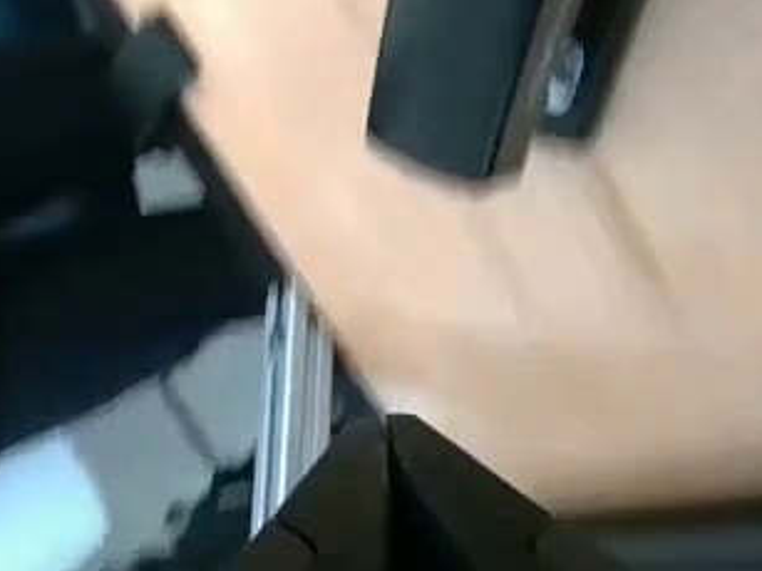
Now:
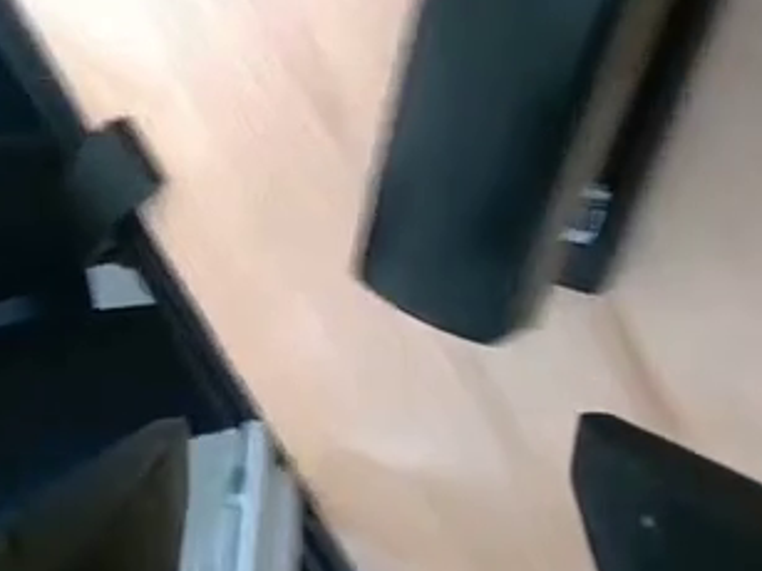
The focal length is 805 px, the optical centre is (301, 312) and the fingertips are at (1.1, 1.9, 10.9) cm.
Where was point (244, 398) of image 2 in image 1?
[280, 260]
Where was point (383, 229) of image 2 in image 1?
[386, 88]
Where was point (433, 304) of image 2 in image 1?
[432, 149]
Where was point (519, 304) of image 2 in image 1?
[510, 146]
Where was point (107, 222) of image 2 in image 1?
[148, 105]
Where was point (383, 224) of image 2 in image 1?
[385, 84]
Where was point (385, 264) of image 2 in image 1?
[390, 119]
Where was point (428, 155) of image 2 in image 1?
[421, 17]
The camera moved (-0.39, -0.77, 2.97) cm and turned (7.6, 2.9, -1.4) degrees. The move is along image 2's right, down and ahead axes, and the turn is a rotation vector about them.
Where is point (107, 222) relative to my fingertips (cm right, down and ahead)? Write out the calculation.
Same point in image 1: (148, 105)
Lens distortion: small, but the parallax is too slight for a reliable depth
Depth by eye ≈ 26.6 cm
Right of the camera = (x − centre x) × depth / focal length = (107 − 301) × 26.6 / 805 = -6.4 cm
Down from the camera = (y − centre y) × depth / focal length = (222 − 312) × 26.6 / 805 = -3.0 cm
From the fingertips = (right, down, depth) − fingertips = (-6.4, -3.0, 26.6) − (1.1, 1.9, 10.9) = (-7.5, -4.9, 15.7) cm
Would the fingertips close on that exact spot? no
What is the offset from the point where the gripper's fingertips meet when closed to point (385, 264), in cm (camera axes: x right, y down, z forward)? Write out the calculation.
Same point in image 1: (390, 119)
Lens distortion: small
Without the rotation = (390, 119) rotated by (-7.6, -2.9, 1.4) degrees = (351, 231)
Disparity in x = 351 − 385 = -34 px
Pixels from centre = 351 − 301 = 50 px
Depth = (focal length × move right − pixels from centre × move ahead) / disparity = (805 × (-0.39) − 50 × 2.97) / (-34) = (-313.95 − 148.5) / (-34) = -462.45 / (-34) = 13.6 cm
Right of the camera = (x − centre x) × depth / focal length = (385 − 301) × 13.6 / 805 = 1.4 cm
Down from the camera = (y − centre y) × depth / focal length = (264 − 312) × 13.6 / 805 = -0.8 cm
From the fingertips = (right, down, depth) − fingertips = (1.4, -0.8, 13.6) − (1.1, 1.9, 10.9) = (0.3, -2.7, 2.7) cm
Would the fingertips close on that exact spot? no
